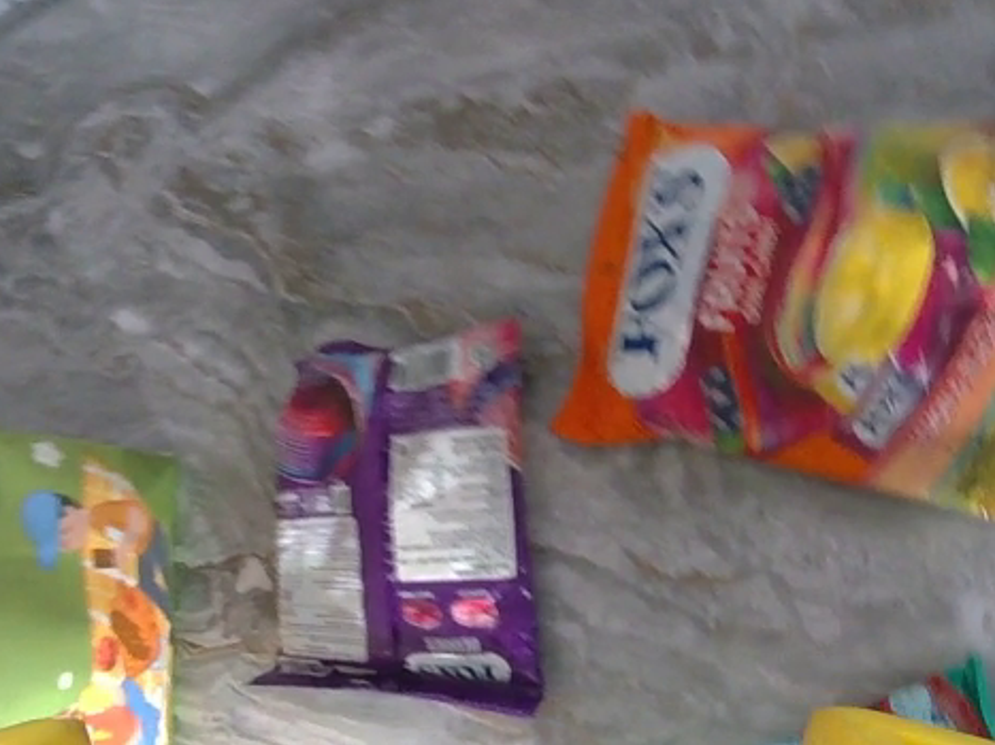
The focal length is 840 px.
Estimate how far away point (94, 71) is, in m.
0.54
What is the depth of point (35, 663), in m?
0.33
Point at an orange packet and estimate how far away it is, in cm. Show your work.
Position in the image: (821, 311)
Edge pixels: (794, 468), (856, 140)
Size in pixels = √((856 - 794)² + (468 - 140)²) = 334 px
Actual size ≈ 11.5 cm
Distance = focal length × actual size / size in pixels = 840 × 11.5 / 334 = 28.9 cm
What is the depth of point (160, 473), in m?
0.43
